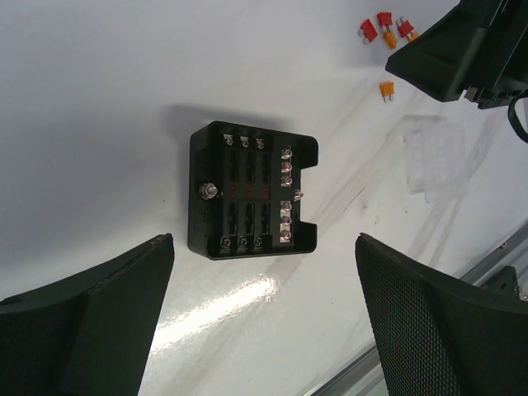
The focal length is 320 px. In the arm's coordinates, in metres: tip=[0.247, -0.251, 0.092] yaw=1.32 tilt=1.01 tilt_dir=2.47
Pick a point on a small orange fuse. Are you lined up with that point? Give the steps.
Small orange fuse: at (385, 87)
Going straight down, the gripper lands at: (198, 229)
Error right in the picture ≈ 0.202 m
Error up in the picture ≈ 0.132 m
Picture right, in the arm's axes = (cos(yaw), sin(yaw)) = (cos(1.32), sin(1.32)) = (0.248, 0.969)
Picture up, in the arm's axes = (-sin(yaw), cos(yaw)) = (-0.969, 0.248)
Move = error right × picture right + error up × picture up = 0.202 × (0.248, 0.969) + 0.132 × (-0.969, 0.248) = (-0.078, 0.228) m
Target = tip + move = (0.247, -0.251) + (-0.078, 0.228) = (0.169, -0.023) m
Distance to move = √((-0.078)² + 0.228²) = 0.241 m
Lined up (within 0.02 m)? 0.241 ≥ 0.02, so no
